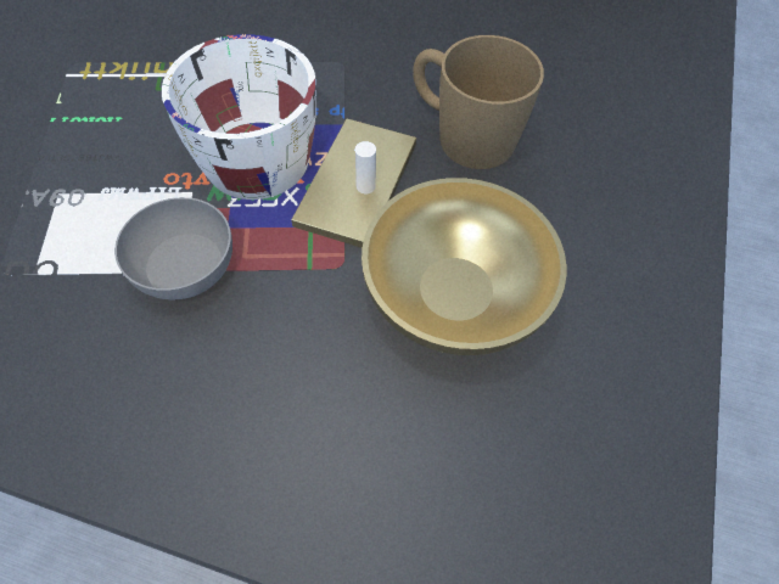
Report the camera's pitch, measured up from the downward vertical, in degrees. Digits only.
31
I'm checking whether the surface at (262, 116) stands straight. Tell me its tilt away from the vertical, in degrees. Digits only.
15
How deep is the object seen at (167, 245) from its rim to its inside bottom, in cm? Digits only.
2.9
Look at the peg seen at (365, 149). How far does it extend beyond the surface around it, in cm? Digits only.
4.2
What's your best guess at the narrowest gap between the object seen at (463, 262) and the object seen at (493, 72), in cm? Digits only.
4.7
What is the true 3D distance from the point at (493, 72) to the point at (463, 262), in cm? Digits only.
17.0
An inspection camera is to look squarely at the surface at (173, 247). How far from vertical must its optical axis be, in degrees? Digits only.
0
